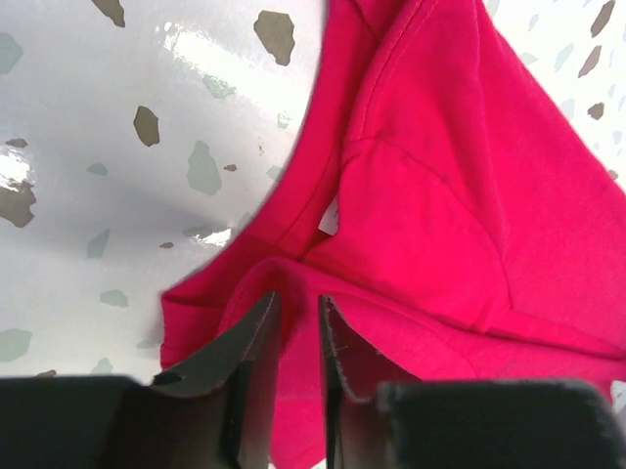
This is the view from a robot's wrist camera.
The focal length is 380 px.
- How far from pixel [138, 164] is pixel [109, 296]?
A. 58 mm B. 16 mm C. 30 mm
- A. 58 mm
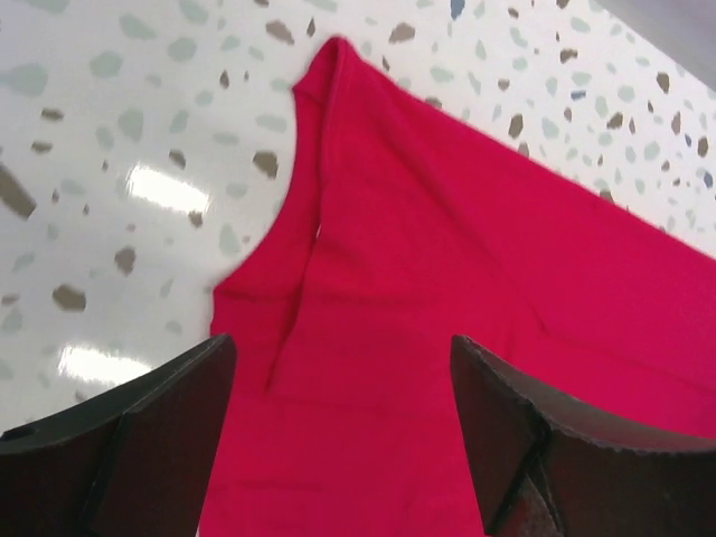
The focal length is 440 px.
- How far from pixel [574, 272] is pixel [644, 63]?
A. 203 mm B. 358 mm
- A. 203 mm
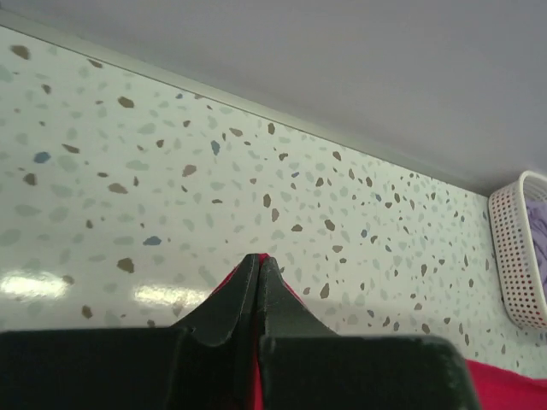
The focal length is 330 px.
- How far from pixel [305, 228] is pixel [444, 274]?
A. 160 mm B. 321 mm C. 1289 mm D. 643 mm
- B. 321 mm
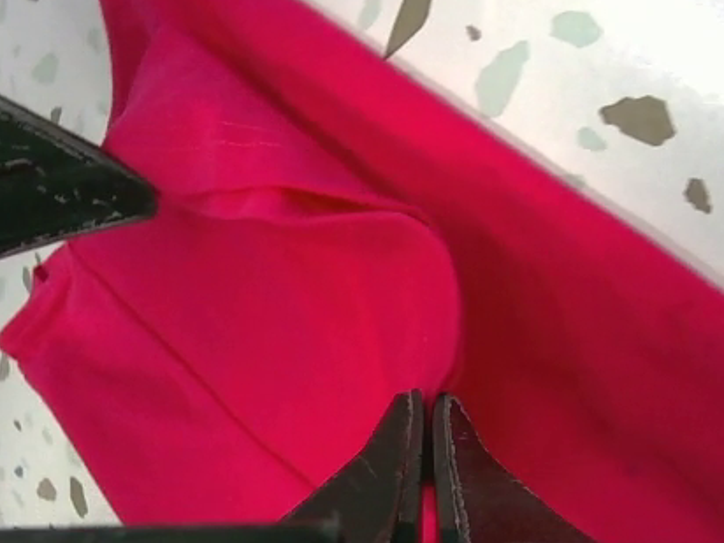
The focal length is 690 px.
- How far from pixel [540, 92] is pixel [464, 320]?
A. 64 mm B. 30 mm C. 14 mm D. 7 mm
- A. 64 mm
